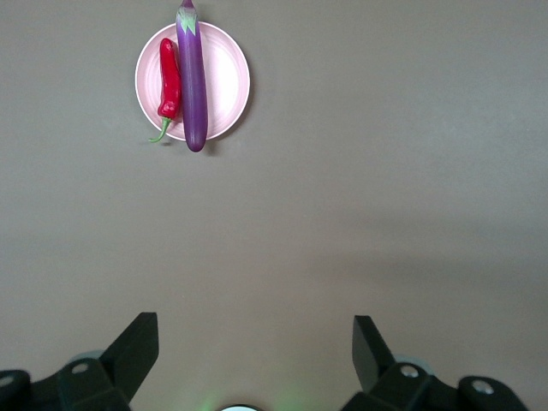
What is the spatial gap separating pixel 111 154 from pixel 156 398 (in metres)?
0.500

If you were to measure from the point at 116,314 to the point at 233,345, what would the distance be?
241mm

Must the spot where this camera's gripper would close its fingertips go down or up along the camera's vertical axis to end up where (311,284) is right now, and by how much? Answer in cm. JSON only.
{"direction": "down", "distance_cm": 8.1}

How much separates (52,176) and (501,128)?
82.1 centimetres

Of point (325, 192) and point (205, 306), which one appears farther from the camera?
point (205, 306)

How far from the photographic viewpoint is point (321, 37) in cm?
56.7

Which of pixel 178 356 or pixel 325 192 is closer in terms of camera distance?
pixel 325 192

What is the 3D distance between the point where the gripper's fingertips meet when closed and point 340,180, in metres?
0.468

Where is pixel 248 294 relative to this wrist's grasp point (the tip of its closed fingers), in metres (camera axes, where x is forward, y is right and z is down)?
(0.474, -0.043, 0.103)

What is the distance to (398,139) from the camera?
586 mm

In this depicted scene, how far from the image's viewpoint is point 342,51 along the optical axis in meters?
0.569

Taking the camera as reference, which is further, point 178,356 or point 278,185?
point 178,356

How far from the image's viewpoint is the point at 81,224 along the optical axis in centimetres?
63.0

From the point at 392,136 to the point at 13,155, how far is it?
70.0 cm

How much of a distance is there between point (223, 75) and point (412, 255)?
47.2cm

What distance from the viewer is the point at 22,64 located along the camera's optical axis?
0.592 metres

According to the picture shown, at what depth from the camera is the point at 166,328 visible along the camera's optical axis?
25.77 inches

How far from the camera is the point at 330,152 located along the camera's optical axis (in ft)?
1.949

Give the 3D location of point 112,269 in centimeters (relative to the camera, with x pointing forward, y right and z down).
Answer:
(64.1, -31.9, 11.7)

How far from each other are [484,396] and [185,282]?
0.603 m

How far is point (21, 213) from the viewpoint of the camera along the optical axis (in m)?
0.632

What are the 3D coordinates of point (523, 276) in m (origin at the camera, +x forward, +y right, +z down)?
(0.612, 0.460, 0.126)

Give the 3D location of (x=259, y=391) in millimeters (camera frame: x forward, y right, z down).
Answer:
(667, -34, 369)

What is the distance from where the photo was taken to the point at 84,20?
1.896 feet

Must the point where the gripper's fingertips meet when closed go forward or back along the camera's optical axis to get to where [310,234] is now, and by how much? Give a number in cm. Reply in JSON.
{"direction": "forward", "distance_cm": 45.2}
